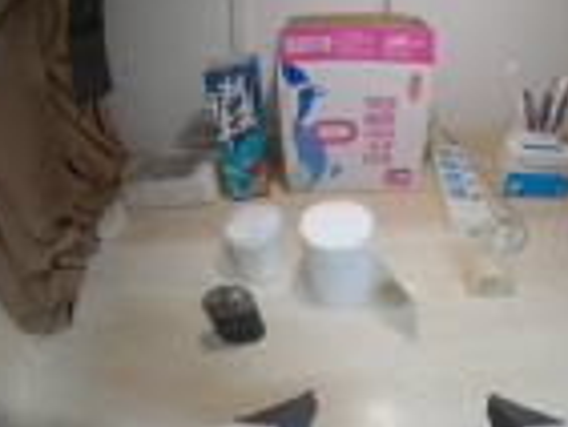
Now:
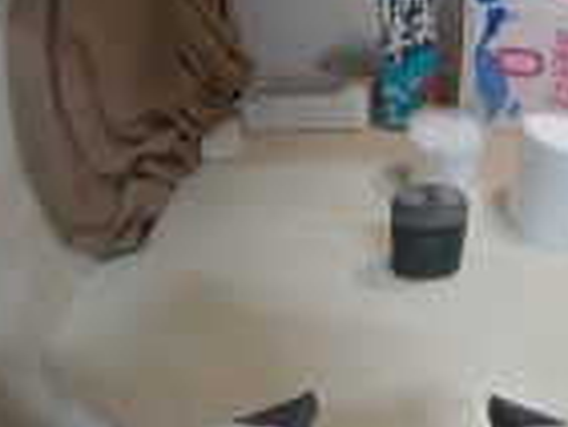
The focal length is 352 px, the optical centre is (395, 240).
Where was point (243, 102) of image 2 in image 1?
[124, 185]
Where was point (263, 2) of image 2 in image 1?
[135, 79]
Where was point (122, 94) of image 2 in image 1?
[35, 211]
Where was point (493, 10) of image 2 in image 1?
[303, 90]
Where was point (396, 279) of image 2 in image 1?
[224, 344]
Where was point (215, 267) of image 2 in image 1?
[117, 339]
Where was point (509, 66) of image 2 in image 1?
[325, 136]
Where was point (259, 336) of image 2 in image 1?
[147, 388]
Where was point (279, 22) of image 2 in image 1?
[150, 97]
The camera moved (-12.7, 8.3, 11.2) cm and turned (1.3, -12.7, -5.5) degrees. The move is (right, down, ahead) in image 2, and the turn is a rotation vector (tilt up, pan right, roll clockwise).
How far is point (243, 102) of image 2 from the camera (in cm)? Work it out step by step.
Same point in image 1: (124, 185)
Lens distortion: too large to triangulate
Depth by eye ≈ 46.9 cm
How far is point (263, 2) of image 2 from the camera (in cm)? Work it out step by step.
Same point in image 1: (135, 79)
Lens distortion: too large to triangulate
Depth by eye ≈ 50.4 cm
